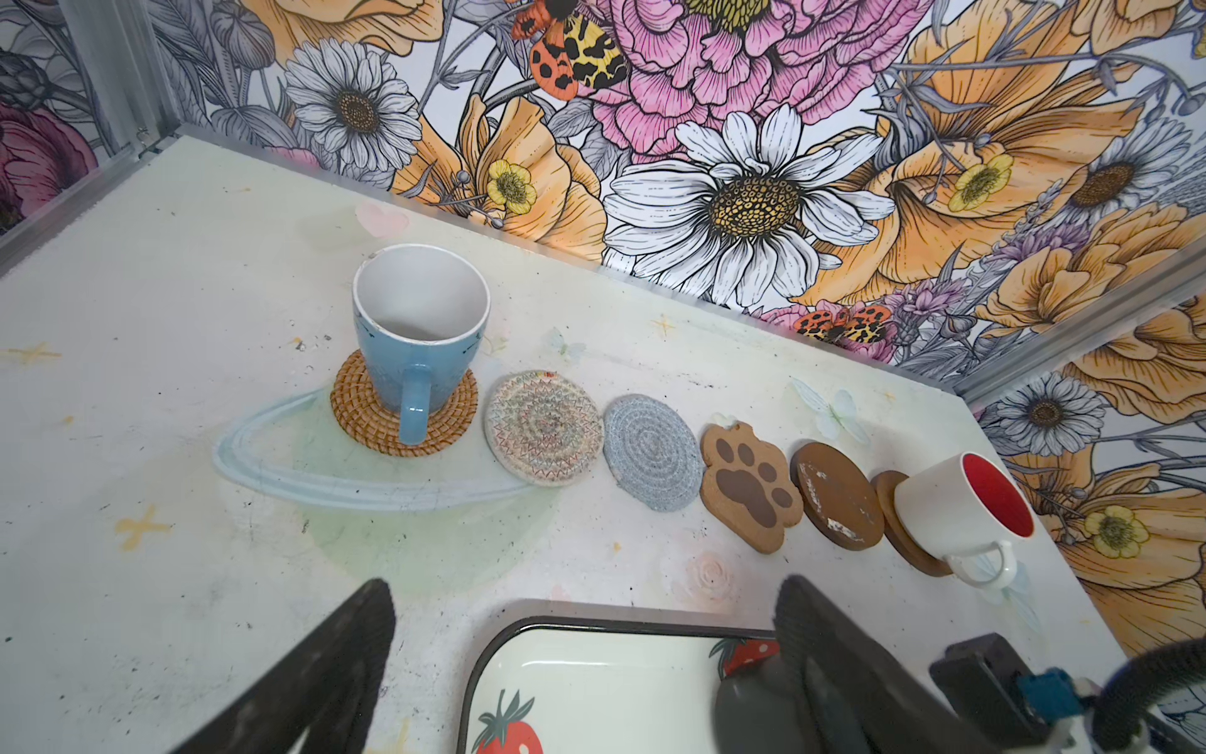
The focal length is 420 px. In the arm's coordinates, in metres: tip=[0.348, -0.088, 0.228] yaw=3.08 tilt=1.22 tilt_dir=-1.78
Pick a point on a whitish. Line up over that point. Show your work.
Whitish: at (542, 428)
Where the gripper would land: (447, 706)
Gap right in the image ~ 0.041 m
Gap up in the image ~ 0.180 m
Image right, in the arm's axes = (cos(yaw), sin(yaw)) = (cos(3.08), sin(3.08)) = (-0.998, 0.062)
Image up, in the arm's axes = (-sin(yaw), cos(yaw)) = (-0.062, -0.998)
Move = gap right * image right + gap up * image up = 0.041 * (-0.998, 0.062) + 0.180 * (-0.062, -0.998) = (-0.052, -0.177) m
New position = tip + move = (0.348, -0.088) + (-0.052, -0.177) = (0.296, -0.265) m
Distance to move = sqrt((-0.052)**2 + (-0.177)**2) = 0.184 m
Lined up already (within 0.02 m)? 0.184 >= 0.02, so no
